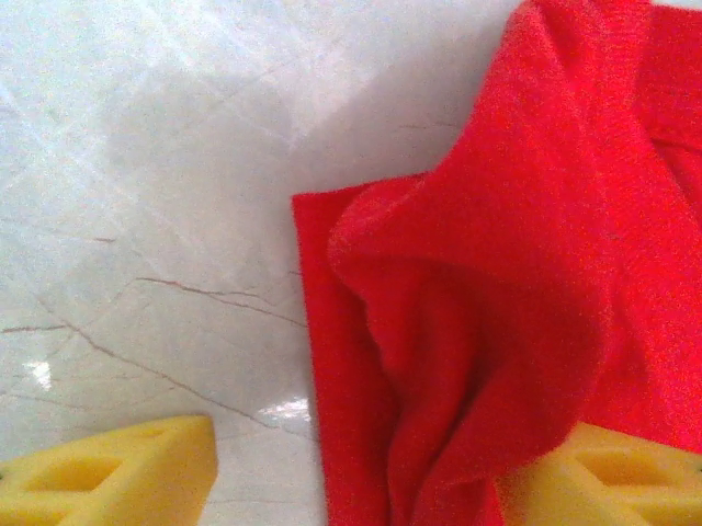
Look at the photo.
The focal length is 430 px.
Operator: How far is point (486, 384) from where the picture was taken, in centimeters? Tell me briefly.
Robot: 7.1cm, roughly.
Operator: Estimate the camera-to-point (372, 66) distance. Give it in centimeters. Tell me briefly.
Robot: Looks like 7.7cm.
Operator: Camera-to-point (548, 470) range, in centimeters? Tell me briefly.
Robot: Depth: 6.8cm.
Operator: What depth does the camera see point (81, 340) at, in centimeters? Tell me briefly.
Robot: About 7.5cm.
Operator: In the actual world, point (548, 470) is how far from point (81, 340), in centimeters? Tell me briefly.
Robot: Roughly 8.1cm in a straight line.
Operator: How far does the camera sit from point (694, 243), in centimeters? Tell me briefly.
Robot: Roughly 9.3cm from the viewpoint.
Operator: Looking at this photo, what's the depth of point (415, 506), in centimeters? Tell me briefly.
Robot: About 8.2cm from the camera.
